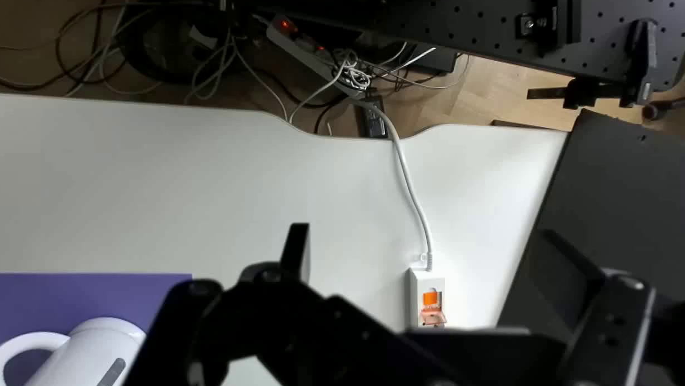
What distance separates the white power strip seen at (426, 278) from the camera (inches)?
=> Roughly 24.9 inches
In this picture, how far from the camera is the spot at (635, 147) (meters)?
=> Roughly 0.640 meters
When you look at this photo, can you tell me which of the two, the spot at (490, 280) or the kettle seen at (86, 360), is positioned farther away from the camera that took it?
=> The spot at (490, 280)
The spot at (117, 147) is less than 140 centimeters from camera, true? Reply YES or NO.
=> YES
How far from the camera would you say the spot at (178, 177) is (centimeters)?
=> Roughly 57.6 centimeters
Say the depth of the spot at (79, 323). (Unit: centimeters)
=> Roughly 61.0 centimeters
